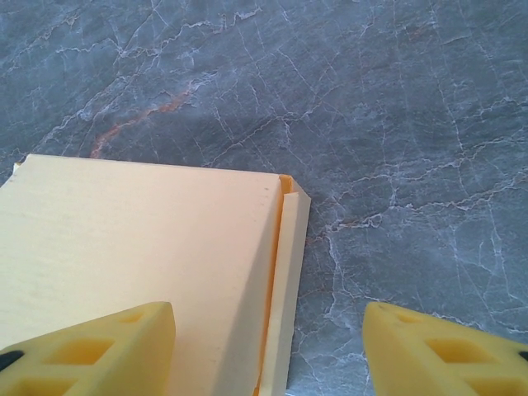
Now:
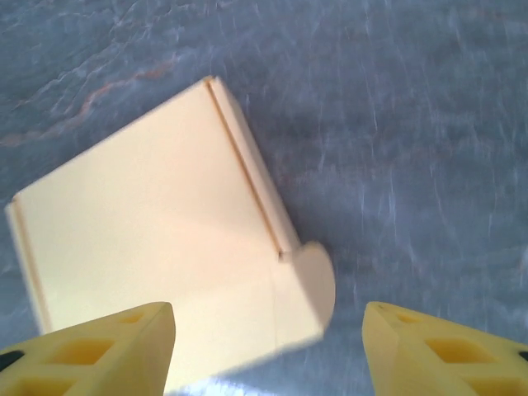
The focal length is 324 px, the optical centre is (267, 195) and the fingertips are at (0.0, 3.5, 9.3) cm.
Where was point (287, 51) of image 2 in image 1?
[331, 64]
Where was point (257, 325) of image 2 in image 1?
out of view
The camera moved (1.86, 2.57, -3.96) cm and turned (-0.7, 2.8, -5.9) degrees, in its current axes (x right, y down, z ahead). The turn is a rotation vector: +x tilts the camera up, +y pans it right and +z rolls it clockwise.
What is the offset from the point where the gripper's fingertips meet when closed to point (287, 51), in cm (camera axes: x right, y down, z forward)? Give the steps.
In image 1: (331, 64)
Lens distortion: small
With the camera's turn undone = (331, 64) rotated by (0.7, -2.8, 5.9) degrees = (328, 67)
Disparity in x = 328 - 287 = 41 px
Pixels from centre = 328 - 267 = 61 px
Depth = (focal length * move right - pixels from centre * move ahead) / disparity = (324 * 1.86 - 61 * (-3.96)) / 41 = (602.64 - (-241.56)) / 41 = 844.2 / 41 = 20.6 cm
Right of the camera = (x - centre x) * depth / focal length = (287 - 267) * 20.6 / 324 = 1.3 cm
Down from the camera = (y - centre y) * depth / focal length = (51 - 195) * 20.6 / 324 = -9.2 cm
From the fingertips = (right, down, depth) - fingertips = (1.3, -9.2, 20.6) - (0.0, 3.5, 9.3) = (1.3, -12.7, 11.3) cm
Between the fingers? no
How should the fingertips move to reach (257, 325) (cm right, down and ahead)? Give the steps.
In image 1: out of view, so can't triangulate
Depth by eye ≈ 15.3 cm
Right of the camera = (x - centre x) * depth / focal length = (257 - 267) * 15.3 / 324 = -0.5 cm
Down from the camera = (y - centre y) * depth / focal length = (325 - 195) * 15.3 / 324 = 6.1 cm
From the fingertips = (right, down, depth) - fingertips = (-0.5, 6.1, 15.3) - (0.0, 3.5, 9.3) = (-0.5, 2.6, 6.0) cm
Between the fingers? no
